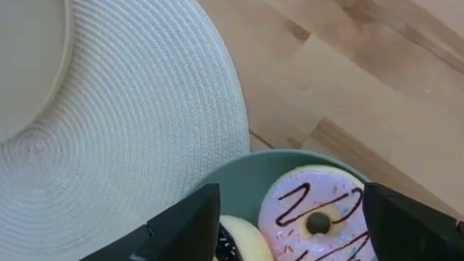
The way the beige plate at pixel (16,13) must go, vertically in the frame, to land at the teal plate at pixel (245,177) is down.
To line the teal plate at pixel (245,177) up with the gripper, the robot's other arm would have to move it in this image to the right.
Gripper direction (vertical, image) to get away from the lilac-white donut: up.
In order to be centred horizontally, the lilac-white donut would have to be shifted to the left.
On the horizontal axis of the image, the beige plate at pixel (16,13) is positioned relative to the gripper on the left.
